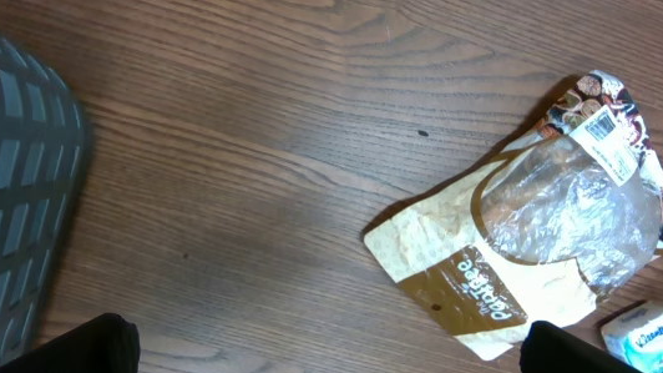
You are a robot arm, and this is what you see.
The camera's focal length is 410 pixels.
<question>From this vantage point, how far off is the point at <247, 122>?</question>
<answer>~0.30 meters</answer>
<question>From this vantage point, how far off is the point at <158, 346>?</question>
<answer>~0.31 meters</answer>
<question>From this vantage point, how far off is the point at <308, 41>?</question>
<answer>~0.31 meters</answer>
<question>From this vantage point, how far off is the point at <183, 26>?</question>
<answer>~0.30 meters</answer>
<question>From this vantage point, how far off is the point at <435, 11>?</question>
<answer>~0.31 meters</answer>
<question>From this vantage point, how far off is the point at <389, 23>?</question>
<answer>~0.31 meters</answer>
